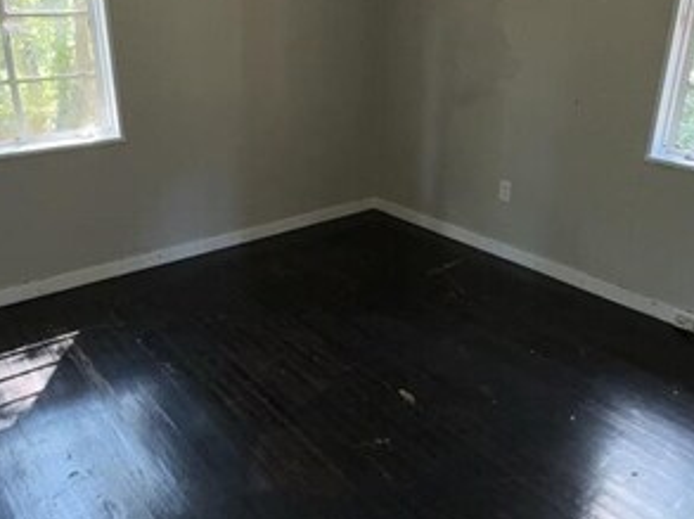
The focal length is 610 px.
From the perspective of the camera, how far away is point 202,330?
289 centimetres

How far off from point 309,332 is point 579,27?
6.58 feet

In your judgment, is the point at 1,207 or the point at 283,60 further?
the point at 283,60

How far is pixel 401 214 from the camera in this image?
438cm

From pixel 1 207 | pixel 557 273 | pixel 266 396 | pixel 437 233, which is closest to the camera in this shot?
pixel 266 396

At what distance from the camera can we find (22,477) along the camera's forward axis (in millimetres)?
2009

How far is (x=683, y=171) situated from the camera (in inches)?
111

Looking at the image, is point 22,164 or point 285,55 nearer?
point 22,164

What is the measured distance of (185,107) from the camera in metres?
3.38

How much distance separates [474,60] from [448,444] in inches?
90.0

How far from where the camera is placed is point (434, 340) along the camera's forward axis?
2.88 m

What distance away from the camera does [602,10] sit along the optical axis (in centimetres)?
291

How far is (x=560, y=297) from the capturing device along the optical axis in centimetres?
328

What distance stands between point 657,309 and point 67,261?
305 cm

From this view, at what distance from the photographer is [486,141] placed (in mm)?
3638

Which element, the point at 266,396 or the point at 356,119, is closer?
the point at 266,396

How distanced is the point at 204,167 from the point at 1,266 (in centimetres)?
121

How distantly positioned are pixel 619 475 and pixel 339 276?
70.5 inches

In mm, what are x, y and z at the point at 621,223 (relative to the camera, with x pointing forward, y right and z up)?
(3125, 1376, 189)

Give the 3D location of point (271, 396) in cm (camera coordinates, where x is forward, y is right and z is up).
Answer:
(245, -31, -54)

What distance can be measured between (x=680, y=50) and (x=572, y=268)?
3.98ft

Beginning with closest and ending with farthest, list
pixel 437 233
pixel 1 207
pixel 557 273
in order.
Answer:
pixel 1 207
pixel 557 273
pixel 437 233

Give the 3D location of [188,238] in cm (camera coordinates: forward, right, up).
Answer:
(365, -97, 14)
